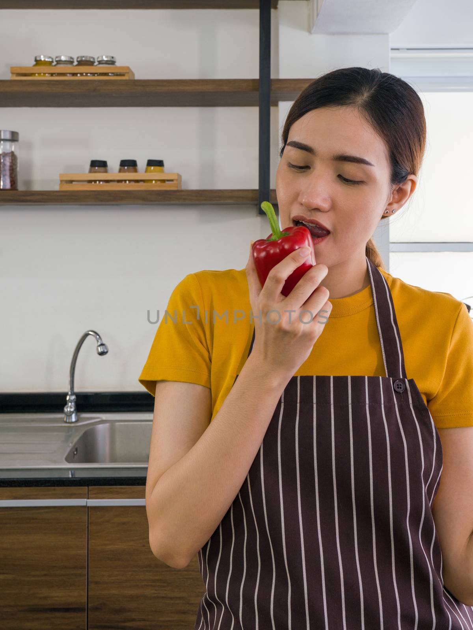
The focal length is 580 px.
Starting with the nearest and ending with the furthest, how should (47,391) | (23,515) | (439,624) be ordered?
(439,624)
(23,515)
(47,391)

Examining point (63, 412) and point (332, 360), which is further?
point (63, 412)

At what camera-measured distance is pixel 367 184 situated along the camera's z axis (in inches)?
34.0

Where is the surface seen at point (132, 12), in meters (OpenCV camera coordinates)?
(-0.39, -1.15, 2.21)

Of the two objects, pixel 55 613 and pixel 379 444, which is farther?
pixel 55 613

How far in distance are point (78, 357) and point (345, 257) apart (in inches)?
64.1

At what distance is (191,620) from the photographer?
5.34ft

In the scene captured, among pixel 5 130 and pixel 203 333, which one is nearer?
pixel 203 333

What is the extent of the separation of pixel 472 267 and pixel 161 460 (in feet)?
6.18

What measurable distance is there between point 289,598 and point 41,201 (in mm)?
1701

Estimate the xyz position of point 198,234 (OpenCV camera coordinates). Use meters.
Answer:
(-0.15, -0.31, 2.27)

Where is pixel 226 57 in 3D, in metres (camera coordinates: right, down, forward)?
(-0.04, -0.99, 2.22)

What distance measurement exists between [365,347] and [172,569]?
3.46 feet

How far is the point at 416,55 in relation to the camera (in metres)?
2.27

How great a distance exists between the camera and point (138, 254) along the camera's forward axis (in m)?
2.27

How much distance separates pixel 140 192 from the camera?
2.04 meters

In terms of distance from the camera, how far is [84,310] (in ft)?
7.50

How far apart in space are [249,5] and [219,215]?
79 cm

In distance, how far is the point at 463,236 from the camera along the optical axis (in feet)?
7.56

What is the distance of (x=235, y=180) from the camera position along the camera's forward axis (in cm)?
225

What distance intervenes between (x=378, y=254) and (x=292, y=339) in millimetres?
478

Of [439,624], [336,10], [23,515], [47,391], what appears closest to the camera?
[439,624]

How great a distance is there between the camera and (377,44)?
84.0 inches
